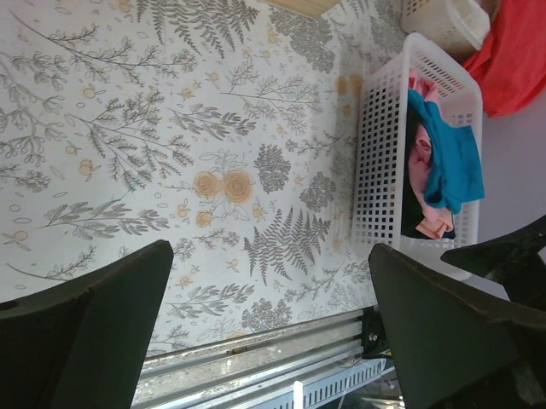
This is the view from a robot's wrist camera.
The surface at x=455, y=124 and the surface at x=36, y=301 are 0.693 metres apart.
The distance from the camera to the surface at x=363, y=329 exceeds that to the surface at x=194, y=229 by 0.189 metres.
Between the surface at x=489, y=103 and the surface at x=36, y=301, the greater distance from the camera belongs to the surface at x=489, y=103.
